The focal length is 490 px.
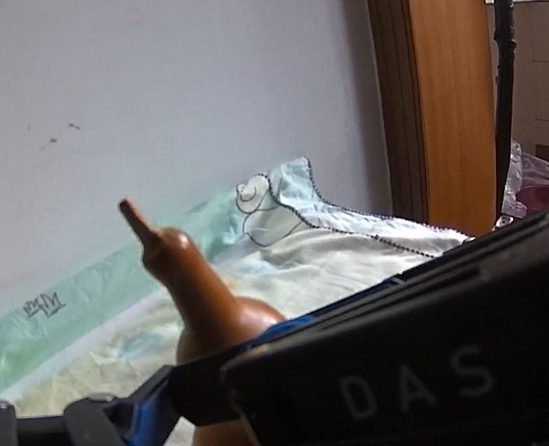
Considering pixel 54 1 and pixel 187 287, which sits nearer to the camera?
pixel 187 287

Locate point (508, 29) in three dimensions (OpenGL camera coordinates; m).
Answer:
(0.425, 0.363, -0.769)

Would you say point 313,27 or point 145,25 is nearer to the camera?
point 145,25

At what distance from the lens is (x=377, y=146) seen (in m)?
0.675

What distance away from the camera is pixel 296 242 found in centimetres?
45.5

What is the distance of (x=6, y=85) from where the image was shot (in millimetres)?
318

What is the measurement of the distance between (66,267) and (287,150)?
0.911ft

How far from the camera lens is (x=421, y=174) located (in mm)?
670

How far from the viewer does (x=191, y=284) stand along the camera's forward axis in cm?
11.7

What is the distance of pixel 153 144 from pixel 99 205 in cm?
7.4

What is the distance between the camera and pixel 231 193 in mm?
469

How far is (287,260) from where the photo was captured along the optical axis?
435mm

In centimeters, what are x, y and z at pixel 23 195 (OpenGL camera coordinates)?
(-19.7, 2.5, -34.4)

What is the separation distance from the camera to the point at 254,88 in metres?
0.495

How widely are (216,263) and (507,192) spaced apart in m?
0.852

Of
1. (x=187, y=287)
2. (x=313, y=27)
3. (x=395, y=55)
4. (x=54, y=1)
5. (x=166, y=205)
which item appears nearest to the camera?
(x=187, y=287)

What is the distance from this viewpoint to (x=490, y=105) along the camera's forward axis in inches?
31.80

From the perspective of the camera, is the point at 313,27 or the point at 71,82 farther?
the point at 313,27

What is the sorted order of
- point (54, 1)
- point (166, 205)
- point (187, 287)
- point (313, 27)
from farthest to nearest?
1. point (313, 27)
2. point (166, 205)
3. point (54, 1)
4. point (187, 287)

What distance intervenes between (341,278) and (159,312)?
0.156 m

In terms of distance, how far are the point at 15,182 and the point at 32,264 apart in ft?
0.224

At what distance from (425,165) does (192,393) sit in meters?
0.604

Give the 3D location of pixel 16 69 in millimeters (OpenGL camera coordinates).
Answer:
(-197, 120, -321)
